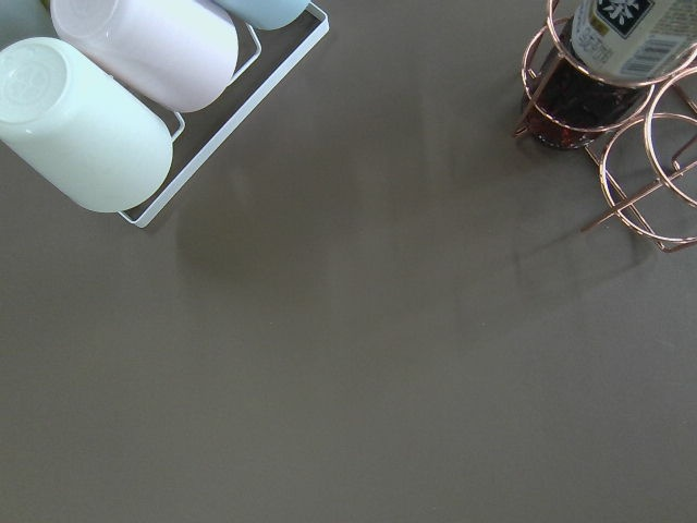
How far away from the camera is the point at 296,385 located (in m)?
0.371

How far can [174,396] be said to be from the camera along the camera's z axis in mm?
375

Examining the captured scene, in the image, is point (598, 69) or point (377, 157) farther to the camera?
point (377, 157)

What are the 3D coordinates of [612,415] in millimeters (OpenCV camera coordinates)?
(184, 106, 354)

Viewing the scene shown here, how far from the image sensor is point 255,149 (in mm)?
407

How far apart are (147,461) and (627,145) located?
1.411 ft

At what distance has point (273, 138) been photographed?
40.8 cm

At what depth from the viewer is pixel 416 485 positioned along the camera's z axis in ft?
1.161

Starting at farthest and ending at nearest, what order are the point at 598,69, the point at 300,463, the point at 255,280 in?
the point at 255,280 → the point at 300,463 → the point at 598,69

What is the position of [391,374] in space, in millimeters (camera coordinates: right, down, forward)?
(31, 80, 369)

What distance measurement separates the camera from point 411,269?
1.252 ft

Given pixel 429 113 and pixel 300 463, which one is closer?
pixel 300 463

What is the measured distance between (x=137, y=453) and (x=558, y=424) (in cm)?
30.2

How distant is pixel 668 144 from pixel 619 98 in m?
0.116

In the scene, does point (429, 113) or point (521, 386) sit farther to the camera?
point (429, 113)

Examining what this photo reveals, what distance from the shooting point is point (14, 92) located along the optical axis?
9.58 inches

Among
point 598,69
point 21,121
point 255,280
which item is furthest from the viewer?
point 255,280

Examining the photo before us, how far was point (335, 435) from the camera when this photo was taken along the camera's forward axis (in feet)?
1.192

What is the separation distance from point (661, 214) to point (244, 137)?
0.326 metres

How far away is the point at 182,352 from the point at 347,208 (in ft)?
0.545

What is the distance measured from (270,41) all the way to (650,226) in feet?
1.088

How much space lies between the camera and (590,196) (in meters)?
0.383

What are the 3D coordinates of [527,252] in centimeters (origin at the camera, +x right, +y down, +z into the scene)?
(13.3, -0.9, 37.8)
